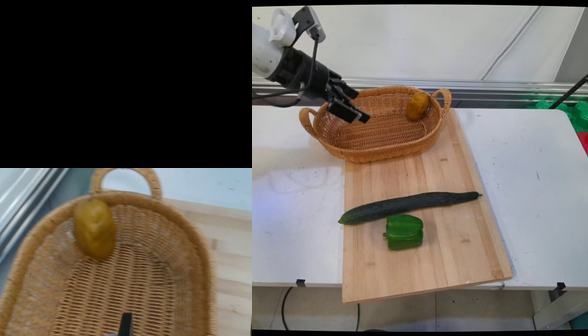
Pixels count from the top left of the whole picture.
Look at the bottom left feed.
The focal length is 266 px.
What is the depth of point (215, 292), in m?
0.326
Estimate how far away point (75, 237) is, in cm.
40.1
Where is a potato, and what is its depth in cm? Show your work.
Position in the image: (93, 227)
Edge pixels: (94, 199), (94, 258)
Size in the image = 258 - 199 = 59 px
Actual size ≈ 8.7 cm
Depth = focal length * actual size / size in the image = 266 * 8.7 / 59 = 39.2 cm
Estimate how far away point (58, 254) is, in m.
0.415
